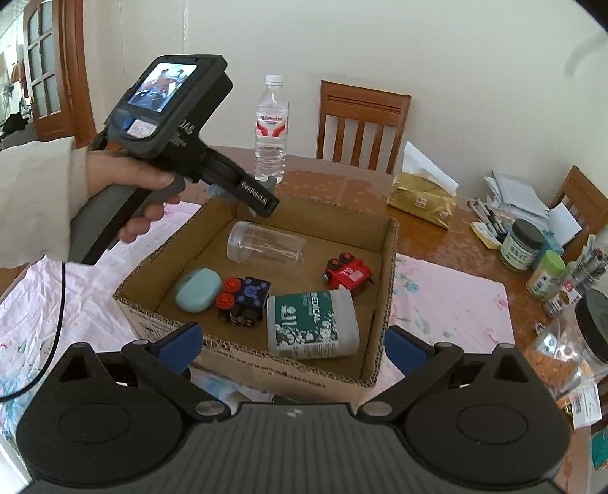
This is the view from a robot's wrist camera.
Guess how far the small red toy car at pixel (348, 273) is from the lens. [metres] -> 0.322 metres.
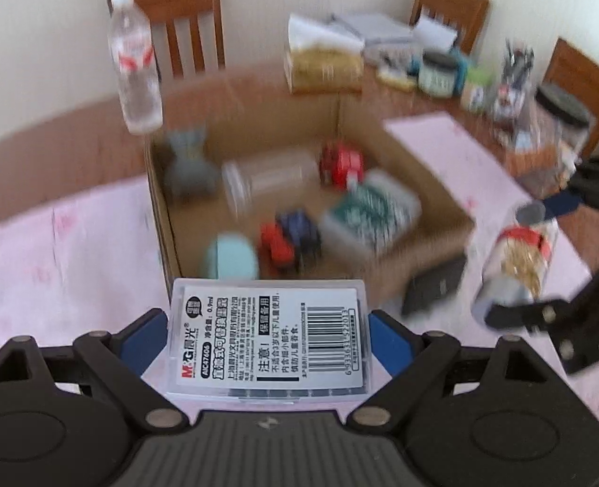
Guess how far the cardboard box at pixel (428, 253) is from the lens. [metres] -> 0.263 metres.
